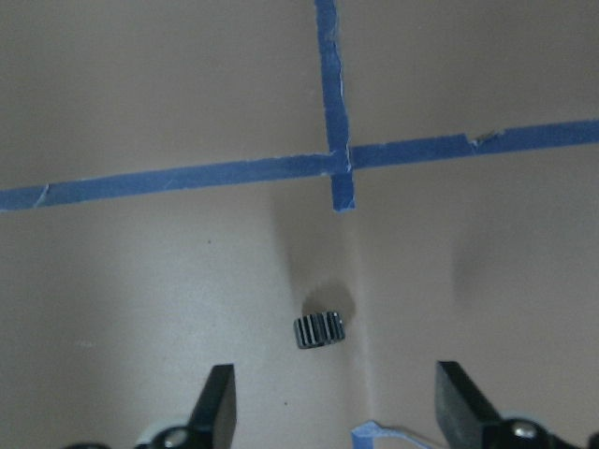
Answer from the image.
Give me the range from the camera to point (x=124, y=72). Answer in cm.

roughly 19.3 cm

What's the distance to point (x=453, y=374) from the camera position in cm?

roughly 13.7 cm

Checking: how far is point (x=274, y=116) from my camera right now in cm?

roughly 19.1 cm

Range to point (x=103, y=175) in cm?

roughly 20.0 cm

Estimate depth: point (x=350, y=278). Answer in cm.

roughly 19.8 cm

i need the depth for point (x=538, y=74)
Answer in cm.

roughly 18.2 cm

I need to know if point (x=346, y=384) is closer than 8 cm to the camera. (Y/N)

N

